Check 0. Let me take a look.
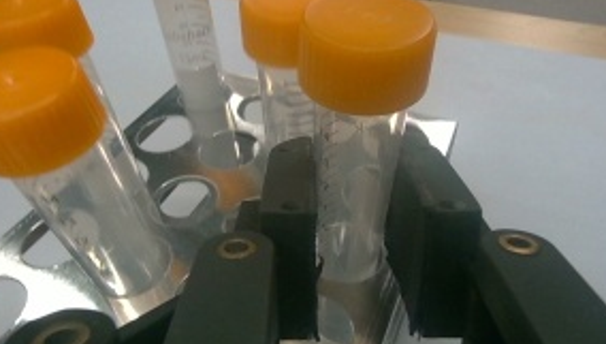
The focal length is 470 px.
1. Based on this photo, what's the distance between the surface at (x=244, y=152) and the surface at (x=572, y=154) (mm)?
about 196 millimeters
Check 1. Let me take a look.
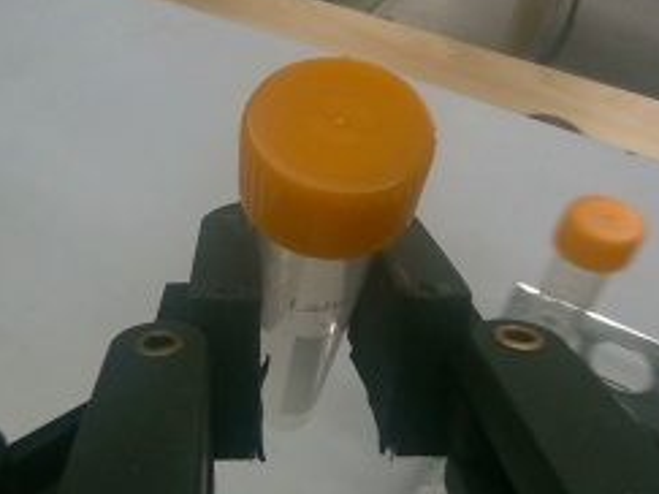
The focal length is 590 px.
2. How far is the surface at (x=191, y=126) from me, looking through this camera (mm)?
about 382 millimeters
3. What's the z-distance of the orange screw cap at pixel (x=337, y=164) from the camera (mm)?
about 56 millimeters
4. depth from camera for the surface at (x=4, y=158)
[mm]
about 348 millimeters
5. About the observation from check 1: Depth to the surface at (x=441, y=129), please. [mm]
about 399 millimeters
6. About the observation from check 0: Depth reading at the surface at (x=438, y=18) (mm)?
about 413 millimeters
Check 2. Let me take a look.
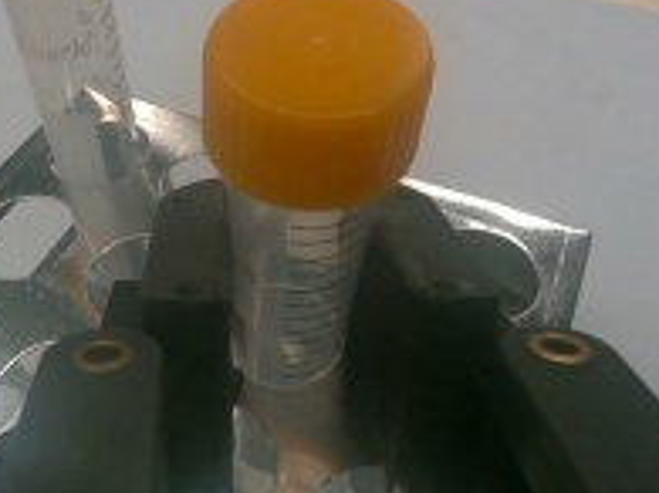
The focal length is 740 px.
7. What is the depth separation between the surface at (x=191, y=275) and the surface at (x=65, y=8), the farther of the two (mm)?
about 30 millimeters
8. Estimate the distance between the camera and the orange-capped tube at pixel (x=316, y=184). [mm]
about 60 millimeters
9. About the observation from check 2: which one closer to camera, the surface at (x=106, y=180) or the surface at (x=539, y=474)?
the surface at (x=539, y=474)
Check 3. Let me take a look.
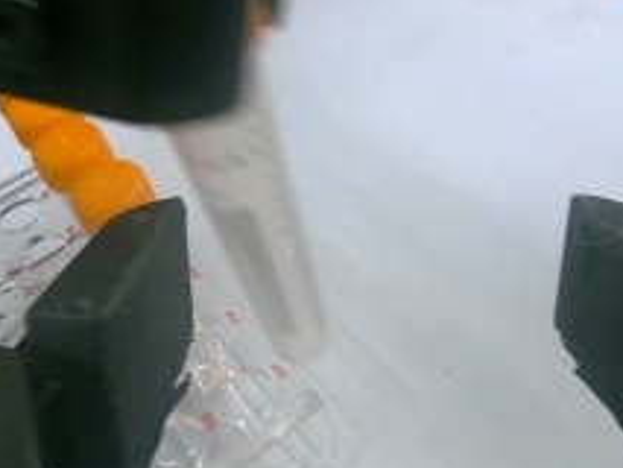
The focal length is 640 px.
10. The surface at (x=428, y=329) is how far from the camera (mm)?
about 268 millimeters
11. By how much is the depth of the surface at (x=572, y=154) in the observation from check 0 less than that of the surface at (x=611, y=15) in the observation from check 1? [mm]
1737 millimeters
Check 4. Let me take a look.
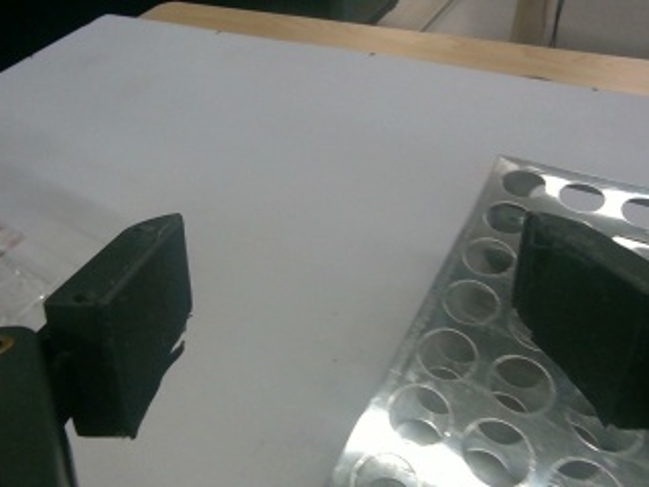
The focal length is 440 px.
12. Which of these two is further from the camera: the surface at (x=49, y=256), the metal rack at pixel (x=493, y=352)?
the surface at (x=49, y=256)
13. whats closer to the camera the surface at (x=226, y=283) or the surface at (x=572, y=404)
the surface at (x=572, y=404)
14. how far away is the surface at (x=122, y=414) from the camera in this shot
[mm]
about 71 millimeters
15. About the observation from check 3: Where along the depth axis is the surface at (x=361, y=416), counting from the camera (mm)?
about 247 millimeters
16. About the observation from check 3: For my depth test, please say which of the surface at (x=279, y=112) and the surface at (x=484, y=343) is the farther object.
the surface at (x=279, y=112)
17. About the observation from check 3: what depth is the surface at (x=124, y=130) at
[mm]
about 380 millimeters
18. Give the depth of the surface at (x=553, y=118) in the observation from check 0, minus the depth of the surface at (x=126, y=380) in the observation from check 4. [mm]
200 millimeters
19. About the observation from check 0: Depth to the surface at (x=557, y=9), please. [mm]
about 1954 millimeters
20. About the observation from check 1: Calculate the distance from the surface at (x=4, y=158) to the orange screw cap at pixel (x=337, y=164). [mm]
about 359 millimeters
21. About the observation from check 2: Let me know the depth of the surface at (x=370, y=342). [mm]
about 86 millimeters
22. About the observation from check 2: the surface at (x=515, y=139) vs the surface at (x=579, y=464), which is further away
the surface at (x=515, y=139)
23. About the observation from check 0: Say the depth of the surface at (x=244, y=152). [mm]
about 144 millimeters
